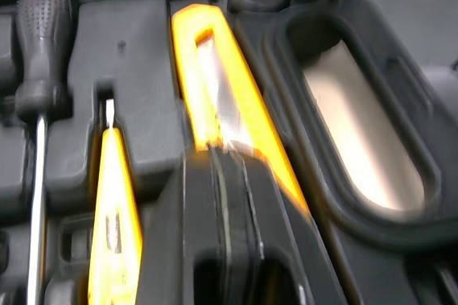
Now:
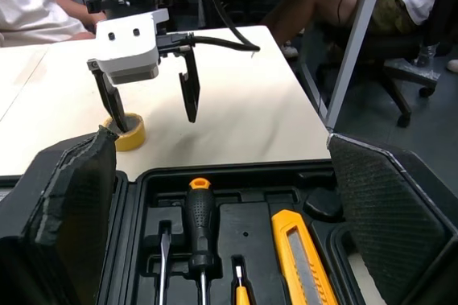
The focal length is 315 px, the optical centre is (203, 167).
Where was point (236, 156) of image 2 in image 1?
out of view
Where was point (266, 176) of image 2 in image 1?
out of view
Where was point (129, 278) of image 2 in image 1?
out of view
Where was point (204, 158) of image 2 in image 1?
out of view
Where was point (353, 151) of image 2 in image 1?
out of view
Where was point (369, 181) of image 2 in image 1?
out of view
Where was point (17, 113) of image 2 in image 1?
out of view
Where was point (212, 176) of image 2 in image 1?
out of view
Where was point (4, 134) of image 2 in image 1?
out of view
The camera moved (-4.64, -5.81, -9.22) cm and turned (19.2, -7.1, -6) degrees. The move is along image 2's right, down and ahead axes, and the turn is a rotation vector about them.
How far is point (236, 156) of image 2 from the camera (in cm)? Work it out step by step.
Same point in image 1: out of view, so can't triangulate
Estimated depth ≈ 34.3 cm
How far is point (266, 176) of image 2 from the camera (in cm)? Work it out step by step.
Same point in image 1: out of view, so can't triangulate
Estimated depth ≈ 28.0 cm
